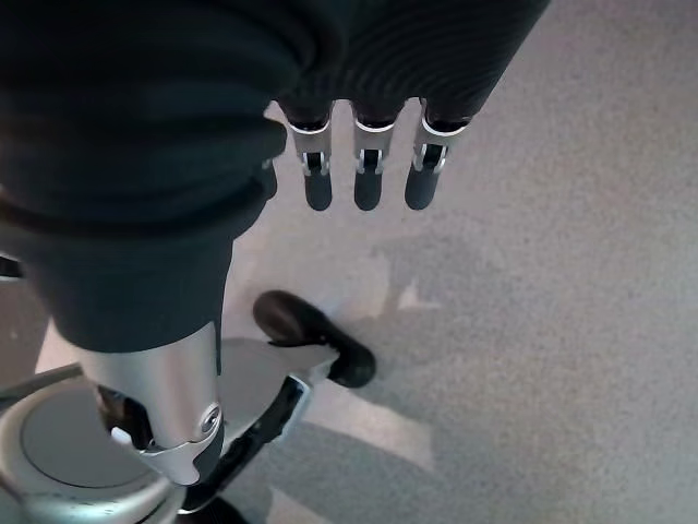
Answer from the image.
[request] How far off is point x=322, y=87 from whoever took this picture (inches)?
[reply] Estimated at 3.5 inches.
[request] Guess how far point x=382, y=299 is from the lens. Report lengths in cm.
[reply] Approximately 48.5 centimeters.
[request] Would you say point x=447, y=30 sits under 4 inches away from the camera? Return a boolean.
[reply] True
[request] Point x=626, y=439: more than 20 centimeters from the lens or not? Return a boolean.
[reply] True
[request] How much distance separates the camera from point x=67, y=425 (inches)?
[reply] It's roughly 7.3 inches from the lens.
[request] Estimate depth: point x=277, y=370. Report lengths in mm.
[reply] It's 312 millimeters away.
